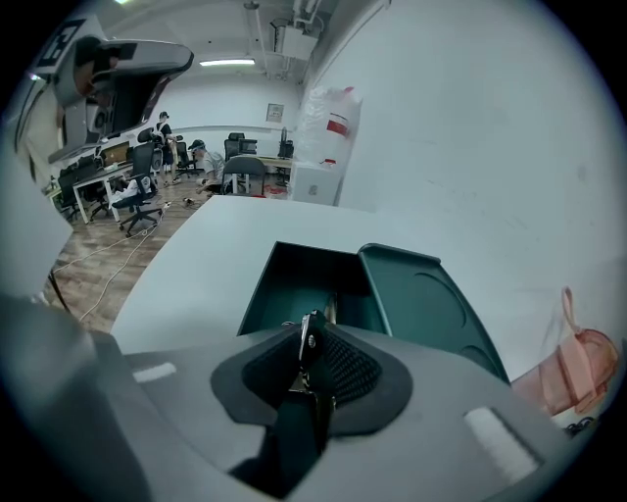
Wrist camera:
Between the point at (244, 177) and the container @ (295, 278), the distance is 3113 mm.
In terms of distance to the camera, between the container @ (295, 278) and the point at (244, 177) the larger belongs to the point at (244, 177).
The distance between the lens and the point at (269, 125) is 3953 mm.
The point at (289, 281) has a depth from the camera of 221 mm.
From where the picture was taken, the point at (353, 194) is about 791 mm away.
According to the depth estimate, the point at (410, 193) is 422 mm from the camera.
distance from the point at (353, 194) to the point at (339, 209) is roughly 337 mm
